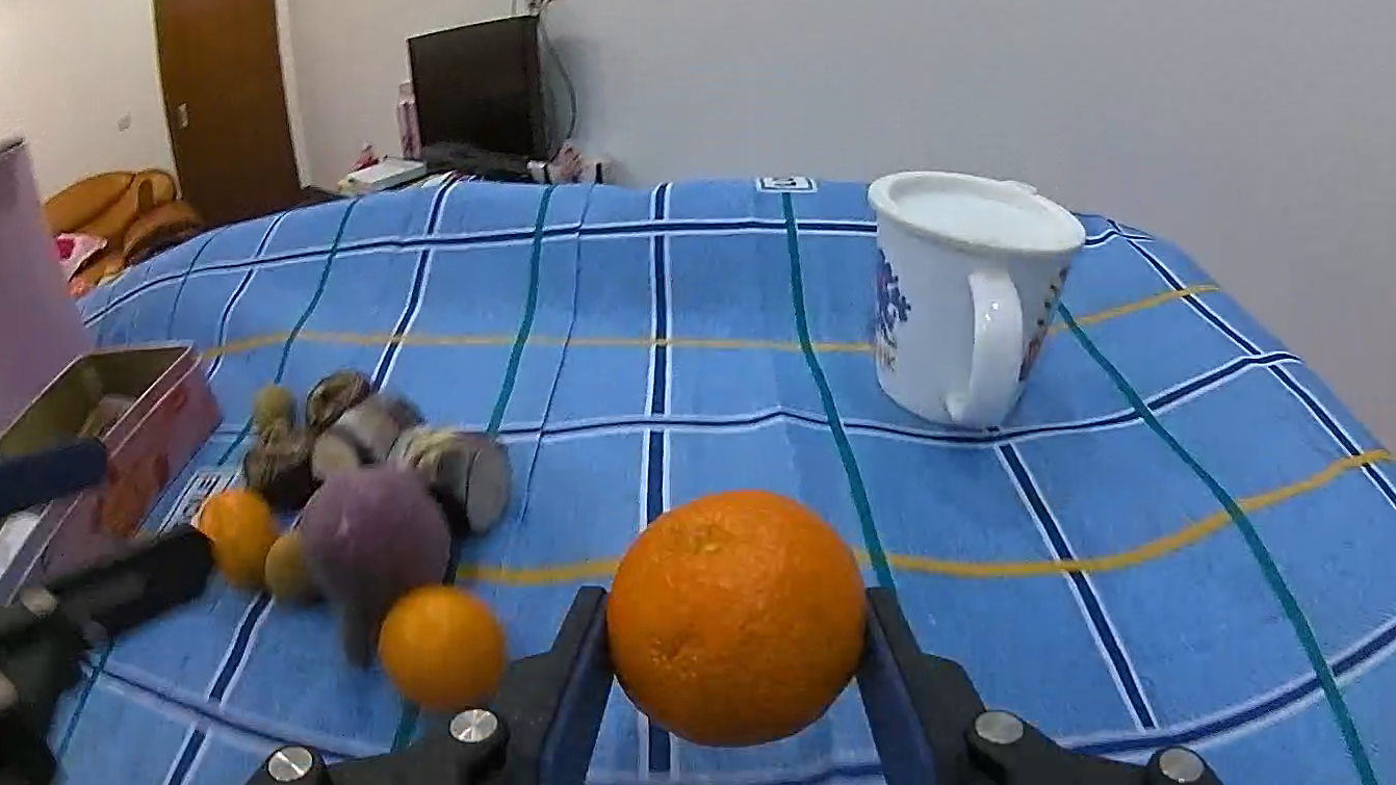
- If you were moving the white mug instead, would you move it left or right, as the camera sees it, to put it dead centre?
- left
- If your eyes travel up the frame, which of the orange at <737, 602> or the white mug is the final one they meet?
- the white mug
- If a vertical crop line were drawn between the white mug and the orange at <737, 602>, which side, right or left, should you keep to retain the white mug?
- right
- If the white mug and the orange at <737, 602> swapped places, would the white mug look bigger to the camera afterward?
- yes
